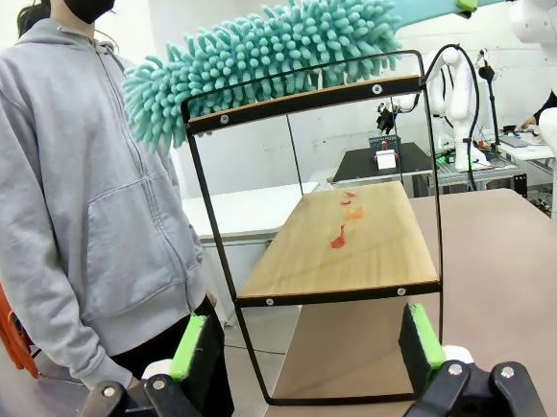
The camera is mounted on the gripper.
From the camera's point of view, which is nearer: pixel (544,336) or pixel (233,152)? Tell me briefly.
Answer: Closer: pixel (544,336)
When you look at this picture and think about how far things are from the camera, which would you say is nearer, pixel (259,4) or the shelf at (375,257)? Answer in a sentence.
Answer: The shelf at (375,257) is nearer.
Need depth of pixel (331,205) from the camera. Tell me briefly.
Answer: 571mm from the camera.
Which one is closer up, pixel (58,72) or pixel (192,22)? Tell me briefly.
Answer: Pixel (58,72).
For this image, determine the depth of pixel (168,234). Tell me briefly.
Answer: About 582mm.
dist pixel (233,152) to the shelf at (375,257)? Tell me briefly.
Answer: 2463mm or so.
